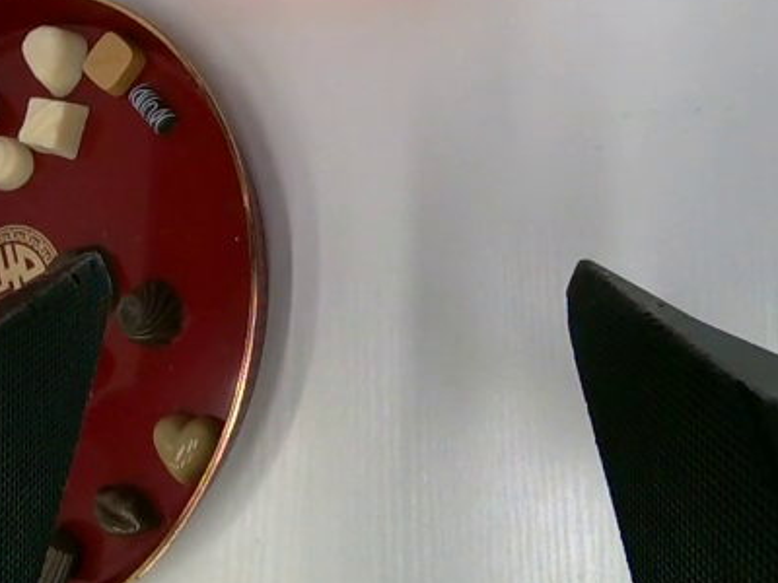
depth of the gold emblem
[inches] Leave out the unit.
14.8
Would a ruler show the chocolate at pixel [123, 510] as wider than 0.5 inches? True or false?
True.
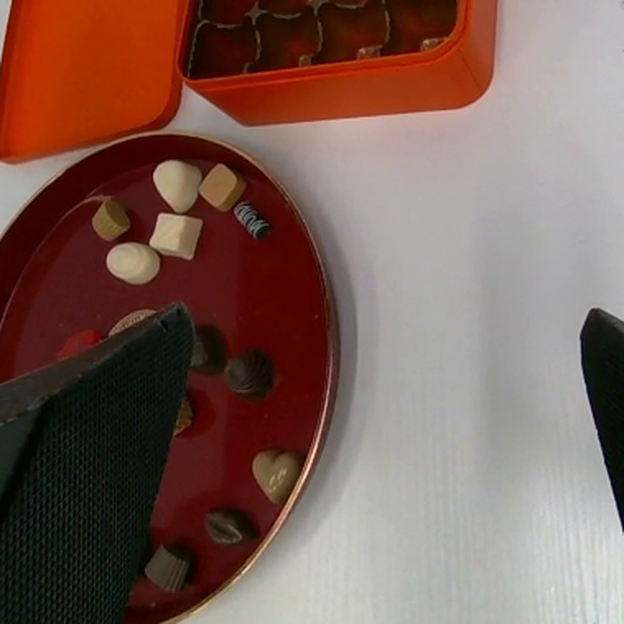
depth of the red plate
[inches] Leave out the unit.
18.2
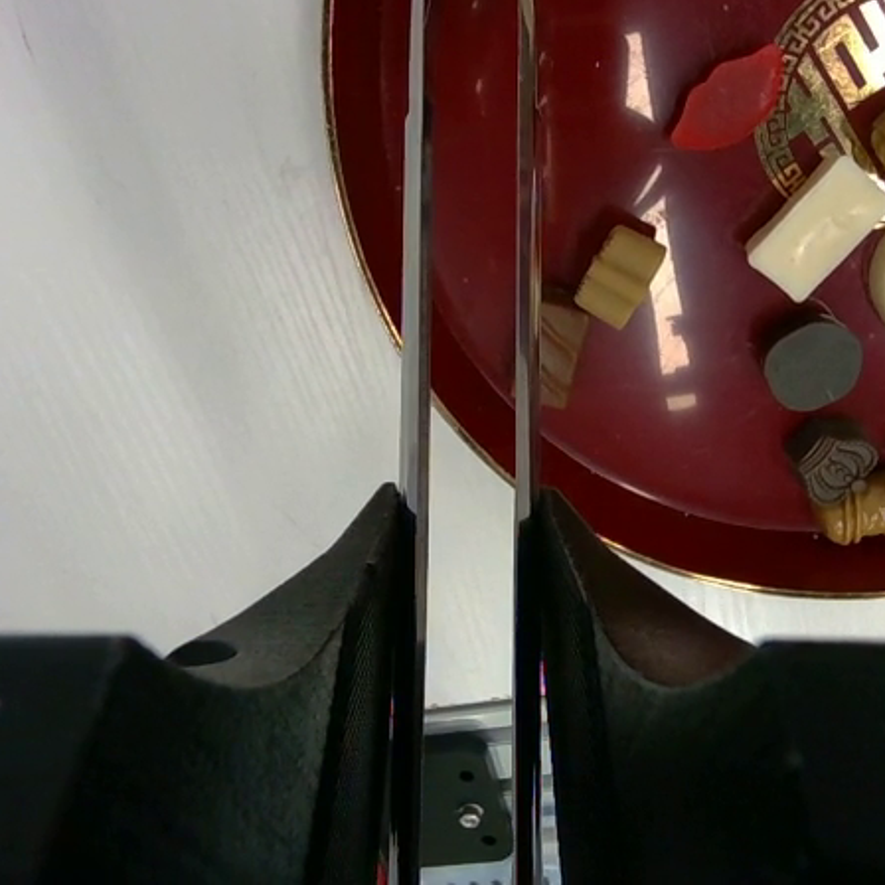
depth of the plate
[inches] Leave out the unit.
10.2
